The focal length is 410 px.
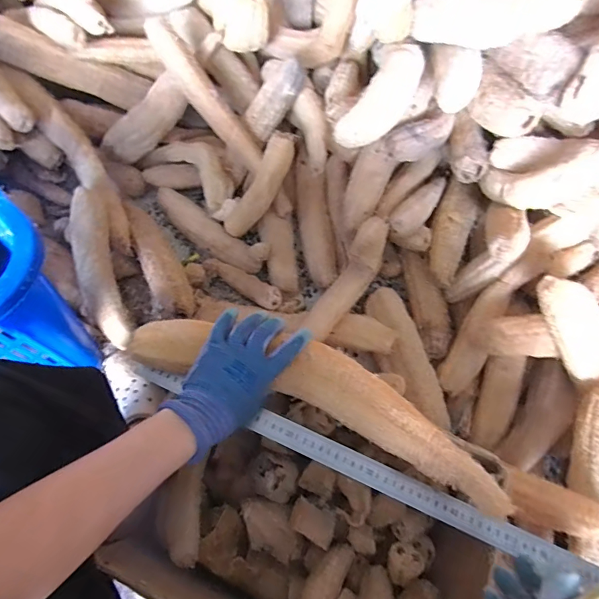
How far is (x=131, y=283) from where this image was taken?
0.88m

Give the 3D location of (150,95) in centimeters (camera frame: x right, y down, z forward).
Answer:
(-32.0, -43.8, 88.7)

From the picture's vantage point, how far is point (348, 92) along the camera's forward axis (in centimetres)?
86.1

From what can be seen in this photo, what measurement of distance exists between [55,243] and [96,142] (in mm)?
277

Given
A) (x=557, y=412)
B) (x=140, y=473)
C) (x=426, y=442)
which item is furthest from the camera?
(x=557, y=412)

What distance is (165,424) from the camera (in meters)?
0.38

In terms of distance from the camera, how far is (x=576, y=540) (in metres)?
0.58

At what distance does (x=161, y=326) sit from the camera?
1.558 feet

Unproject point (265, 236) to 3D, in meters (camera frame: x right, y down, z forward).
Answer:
(-0.076, -0.142, 0.926)

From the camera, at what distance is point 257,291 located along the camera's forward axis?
85.5cm

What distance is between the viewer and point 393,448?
1.407 feet

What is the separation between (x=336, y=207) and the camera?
3.060 feet

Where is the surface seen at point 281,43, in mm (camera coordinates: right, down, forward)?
(-40, -572, 924)

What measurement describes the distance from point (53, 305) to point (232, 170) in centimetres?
47.9

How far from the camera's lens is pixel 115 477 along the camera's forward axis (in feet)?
1.12

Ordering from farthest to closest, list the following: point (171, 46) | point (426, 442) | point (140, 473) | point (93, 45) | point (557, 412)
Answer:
point (93, 45)
point (171, 46)
point (557, 412)
point (426, 442)
point (140, 473)

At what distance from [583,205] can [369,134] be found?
39.1 cm

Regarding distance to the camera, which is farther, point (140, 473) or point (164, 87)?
point (164, 87)

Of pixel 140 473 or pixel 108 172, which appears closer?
pixel 140 473

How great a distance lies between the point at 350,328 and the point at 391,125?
36.9 centimetres

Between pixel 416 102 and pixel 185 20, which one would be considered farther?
pixel 185 20

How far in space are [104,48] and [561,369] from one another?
112.2cm

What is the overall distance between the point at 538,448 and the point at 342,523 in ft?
1.22
